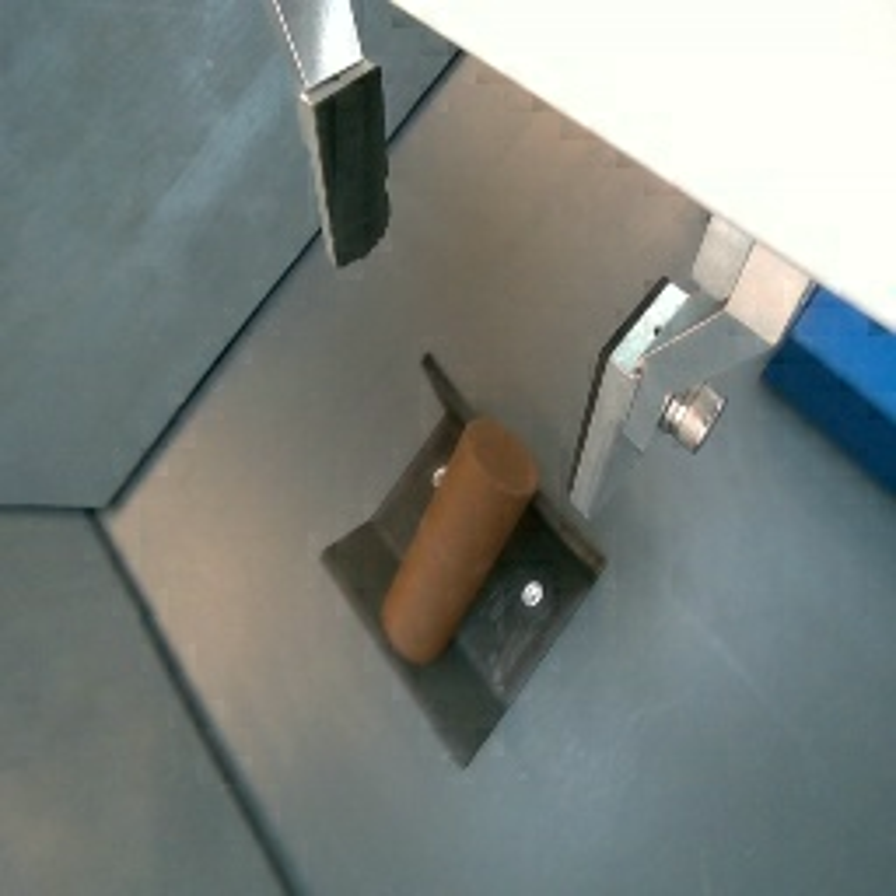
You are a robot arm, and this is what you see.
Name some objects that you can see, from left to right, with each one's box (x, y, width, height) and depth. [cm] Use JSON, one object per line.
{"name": "black metal holder", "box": [322, 357, 284, 409], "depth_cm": 31.9}
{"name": "brown wooden cylinder", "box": [382, 420, 157, 245], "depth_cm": 24.6}
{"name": "blue block", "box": [763, 287, 133, 203], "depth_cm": 26.7}

